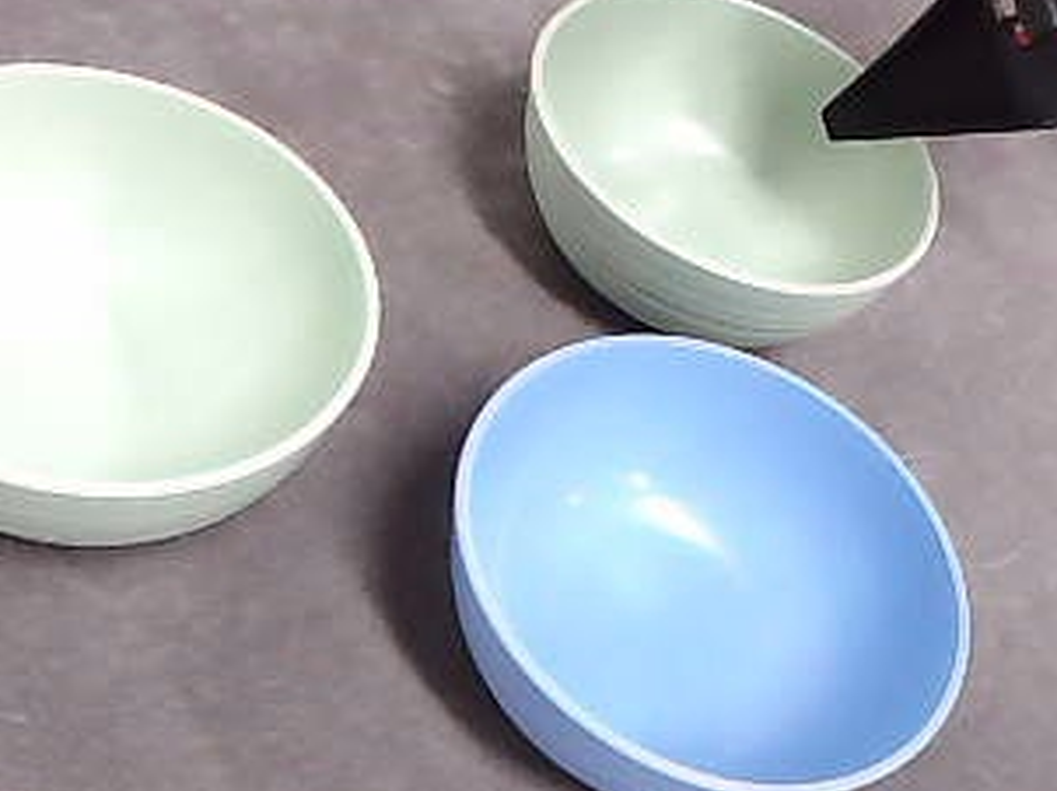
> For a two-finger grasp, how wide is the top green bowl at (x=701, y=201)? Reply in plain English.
About 13.4 cm.
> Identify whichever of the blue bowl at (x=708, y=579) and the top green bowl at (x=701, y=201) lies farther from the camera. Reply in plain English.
That's the top green bowl.
